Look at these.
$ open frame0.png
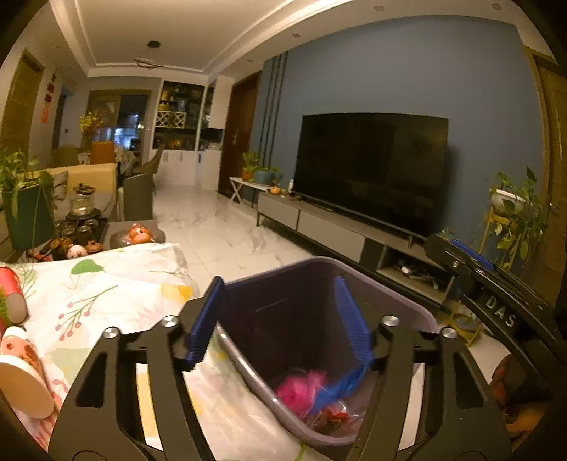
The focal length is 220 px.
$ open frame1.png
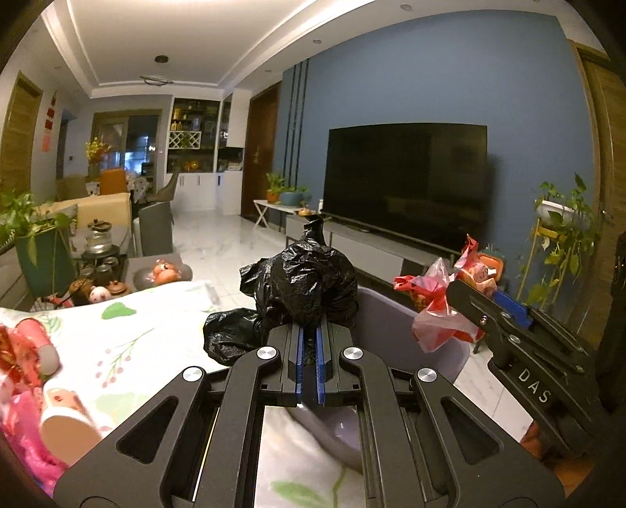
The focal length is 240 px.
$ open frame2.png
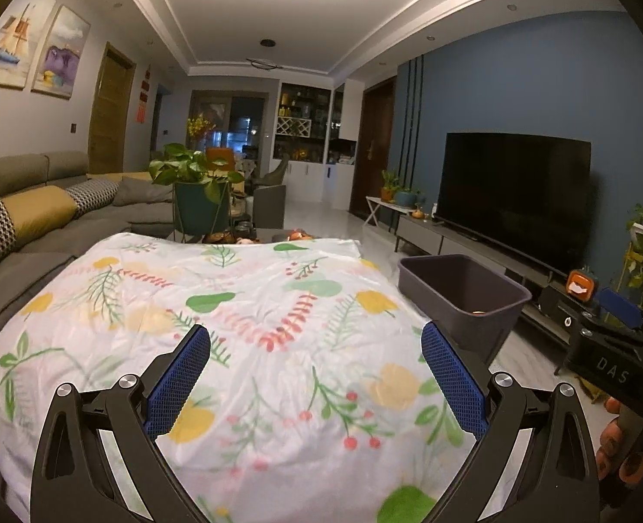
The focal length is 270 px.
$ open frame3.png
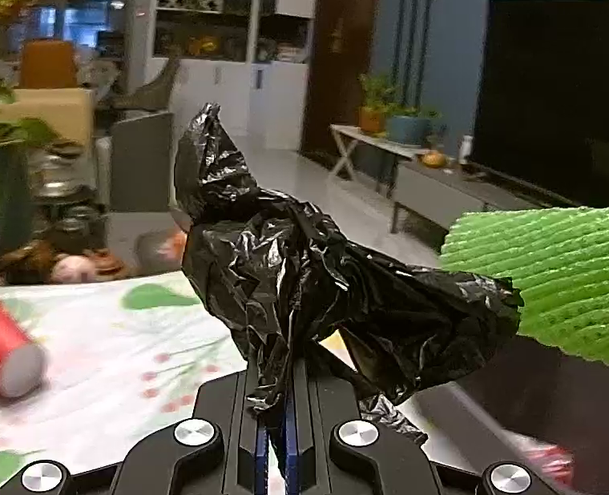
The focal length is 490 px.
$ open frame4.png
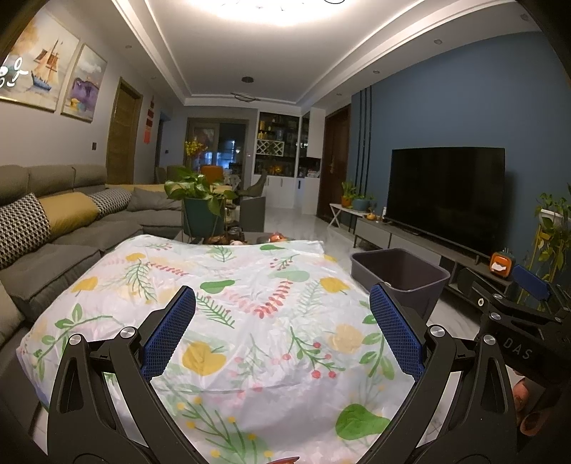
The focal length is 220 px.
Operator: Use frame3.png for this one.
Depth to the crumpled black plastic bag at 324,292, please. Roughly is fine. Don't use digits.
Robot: one hundred fifteen millimetres
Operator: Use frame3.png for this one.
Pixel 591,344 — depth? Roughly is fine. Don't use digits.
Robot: one hundred sixty-five millimetres
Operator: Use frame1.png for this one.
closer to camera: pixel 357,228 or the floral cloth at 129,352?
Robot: the floral cloth at 129,352
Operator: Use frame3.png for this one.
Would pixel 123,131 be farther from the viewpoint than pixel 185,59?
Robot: no
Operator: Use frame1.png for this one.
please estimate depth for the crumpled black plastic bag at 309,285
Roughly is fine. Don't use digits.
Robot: one hundred six millimetres
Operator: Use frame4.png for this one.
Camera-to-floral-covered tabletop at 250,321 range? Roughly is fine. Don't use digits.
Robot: three hundred twenty-one millimetres
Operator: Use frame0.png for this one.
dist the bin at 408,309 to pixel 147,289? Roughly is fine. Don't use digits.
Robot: three hundred fifty-seven millimetres
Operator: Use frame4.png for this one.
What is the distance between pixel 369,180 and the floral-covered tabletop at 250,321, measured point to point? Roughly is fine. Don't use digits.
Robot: two thousand nine hundred seventy-three millimetres
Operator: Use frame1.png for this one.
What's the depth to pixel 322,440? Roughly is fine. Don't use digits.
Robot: one hundred seventy-one millimetres
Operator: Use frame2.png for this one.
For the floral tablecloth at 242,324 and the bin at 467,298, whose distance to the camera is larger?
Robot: the bin
